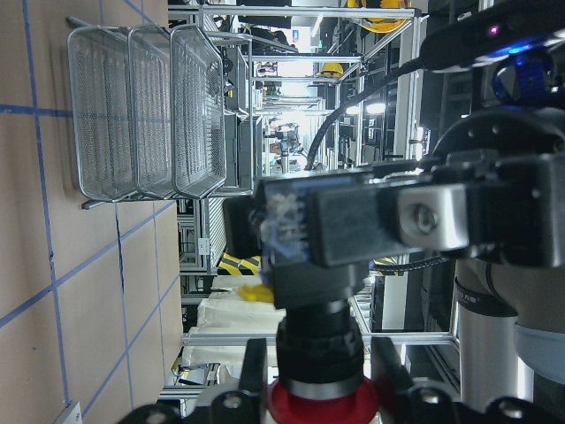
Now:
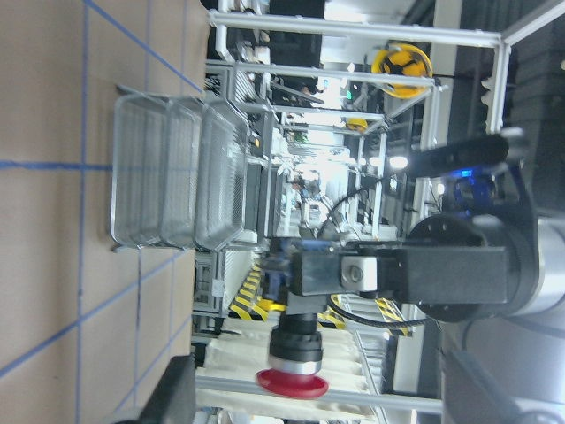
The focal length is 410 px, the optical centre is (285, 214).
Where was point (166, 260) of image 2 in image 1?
[146, 218]
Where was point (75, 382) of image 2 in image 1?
[59, 351]
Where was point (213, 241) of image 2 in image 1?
[196, 188]
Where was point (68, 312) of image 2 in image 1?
[39, 276]
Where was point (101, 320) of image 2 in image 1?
[80, 284]
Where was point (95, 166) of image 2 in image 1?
[52, 112]
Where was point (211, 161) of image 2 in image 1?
[184, 101]
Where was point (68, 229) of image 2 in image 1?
[27, 184]
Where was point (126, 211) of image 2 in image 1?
[95, 163]
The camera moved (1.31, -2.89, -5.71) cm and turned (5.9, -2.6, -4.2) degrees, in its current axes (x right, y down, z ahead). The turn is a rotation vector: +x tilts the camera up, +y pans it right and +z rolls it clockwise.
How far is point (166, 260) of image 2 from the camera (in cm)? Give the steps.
In image 1: (146, 218)
Lens distortion: small
With the camera's turn undone = (146, 218) rotated by (-5.9, 2.6, 4.2) degrees = (164, 251)
Disparity in y = 251 - 260 = -9 px, too small to triangulate
Depth by eye ≈ 106.9 cm
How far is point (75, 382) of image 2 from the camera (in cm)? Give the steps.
In image 1: (59, 351)
Lens distortion: small
With the camera's turn undone = (59, 351) rotated by (-5.9, 2.6, 4.2) degrees = (64, 379)
Disparity in x = 64 - 75 = -11 px
Pixels from centre = 64 - 285 = -221 px
Depth = (focal length * move right - pixels from centre * move ahead) / disparity = (410 * 1.31 - (-221) * (-5.71)) / (-11) = (537.1 - 1261.91) / (-11) = -724.81 / (-11) = 65.9 cm
